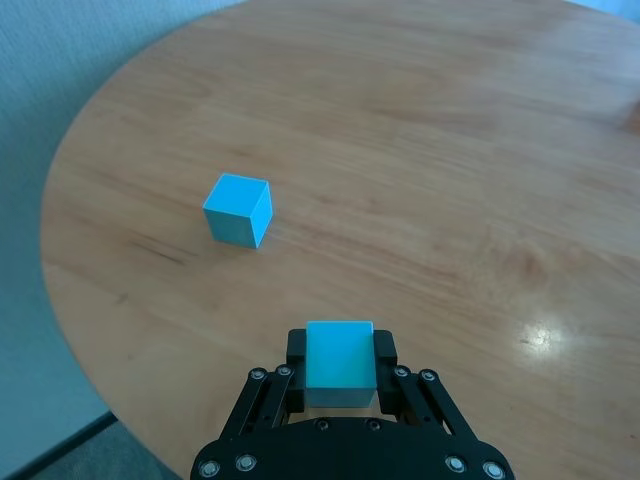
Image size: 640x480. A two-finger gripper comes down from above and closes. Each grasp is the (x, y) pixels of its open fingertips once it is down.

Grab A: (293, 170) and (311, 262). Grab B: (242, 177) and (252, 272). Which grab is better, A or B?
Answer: B

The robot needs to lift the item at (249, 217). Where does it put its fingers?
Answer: [[197, 196], [292, 246]]

